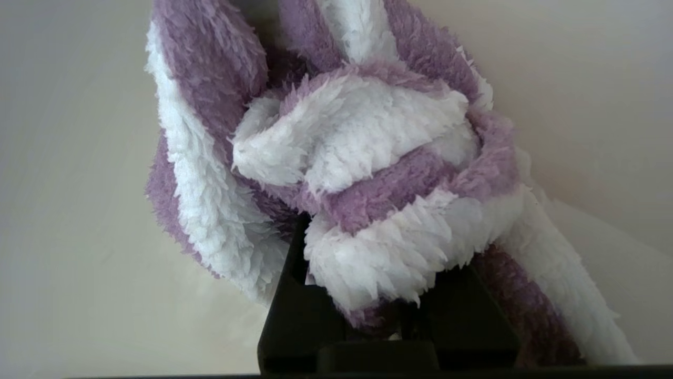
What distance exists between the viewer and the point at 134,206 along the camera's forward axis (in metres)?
0.154

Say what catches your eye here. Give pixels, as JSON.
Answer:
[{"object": "fluffy folds", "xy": [363, 158]}]

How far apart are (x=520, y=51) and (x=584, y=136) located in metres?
0.041

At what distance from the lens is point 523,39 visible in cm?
12.8

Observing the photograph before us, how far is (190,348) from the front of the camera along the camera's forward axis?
153 millimetres

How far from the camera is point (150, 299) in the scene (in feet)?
0.510

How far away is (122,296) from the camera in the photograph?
15.5cm

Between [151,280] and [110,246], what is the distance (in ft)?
0.080

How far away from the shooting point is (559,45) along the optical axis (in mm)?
127

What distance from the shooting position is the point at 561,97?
128 mm

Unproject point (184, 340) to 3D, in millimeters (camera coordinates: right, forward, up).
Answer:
(-71, 154, -69)

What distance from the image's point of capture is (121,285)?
155 millimetres

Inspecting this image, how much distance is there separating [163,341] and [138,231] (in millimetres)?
52

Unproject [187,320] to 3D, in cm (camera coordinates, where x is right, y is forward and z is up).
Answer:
(-7.0, 15.5, -6.0)
